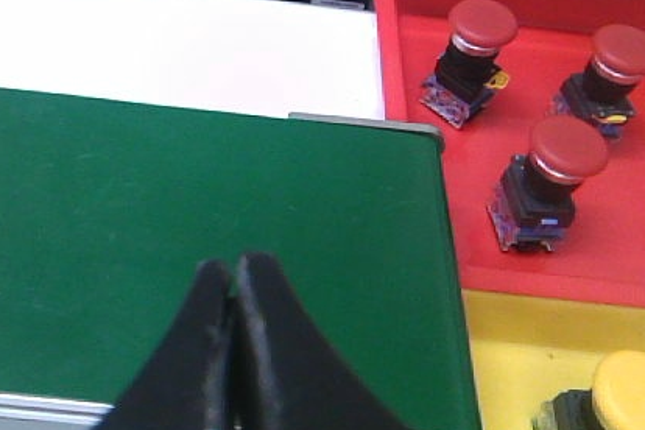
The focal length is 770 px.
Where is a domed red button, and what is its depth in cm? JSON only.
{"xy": [567, 145], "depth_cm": 37.3}
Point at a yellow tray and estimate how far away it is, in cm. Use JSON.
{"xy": [539, 348], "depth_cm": 38.3}
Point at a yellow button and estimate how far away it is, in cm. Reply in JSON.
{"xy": [644, 402], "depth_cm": 29.1}
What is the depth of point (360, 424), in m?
0.070
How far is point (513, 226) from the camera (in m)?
0.406
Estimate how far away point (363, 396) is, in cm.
7.6
